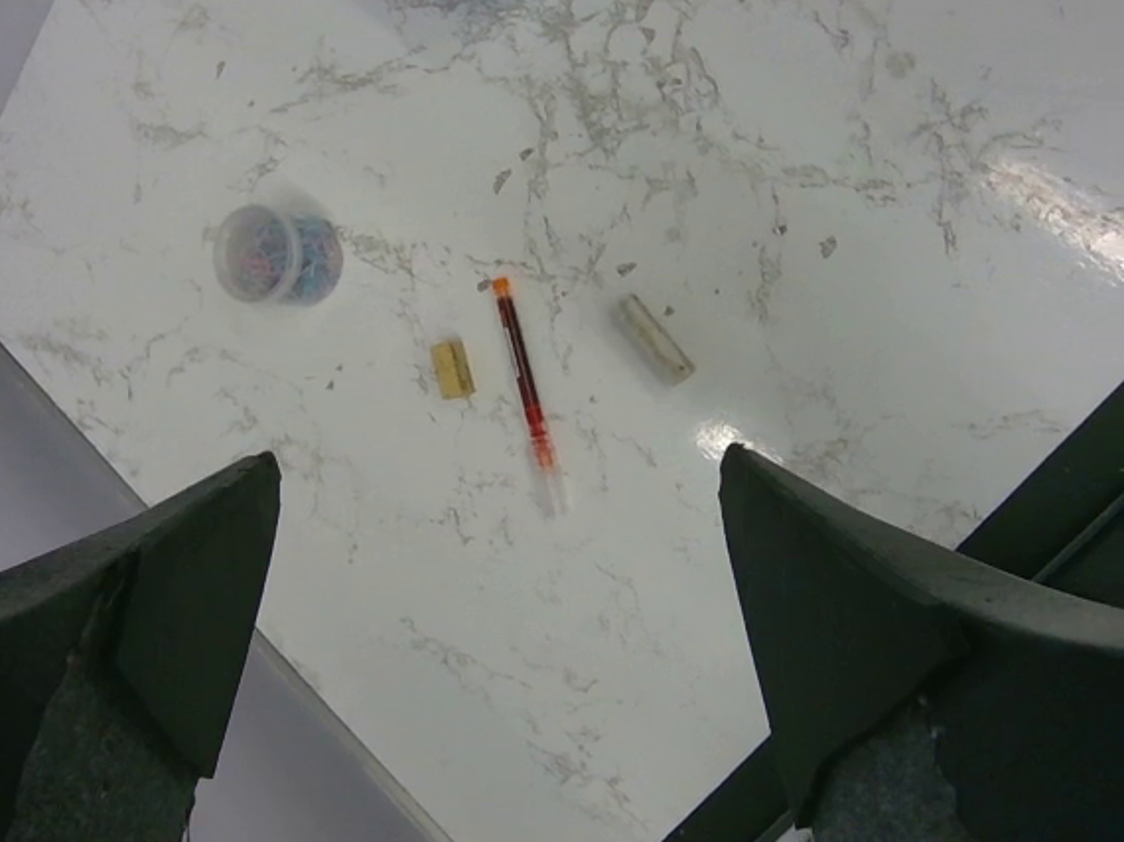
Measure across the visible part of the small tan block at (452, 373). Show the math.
Actual size: about 3.4 cm
Edges: (444, 340), (459, 397)
Apparent size = sqrt((459 - 444)^2 + (397 - 340)^2) = 59 px
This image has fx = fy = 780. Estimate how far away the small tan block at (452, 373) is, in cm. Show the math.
Depth = focal length * actual size / apparent size = 780 * 3.4 / 59 = 44.9 cm
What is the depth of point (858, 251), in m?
0.38
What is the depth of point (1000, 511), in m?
0.37
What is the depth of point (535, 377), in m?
0.45
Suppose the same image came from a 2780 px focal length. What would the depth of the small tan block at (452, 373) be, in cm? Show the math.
Depth = focal length * actual size / apparent size = 2780 * 3.4 / 59 = 160.2 cm
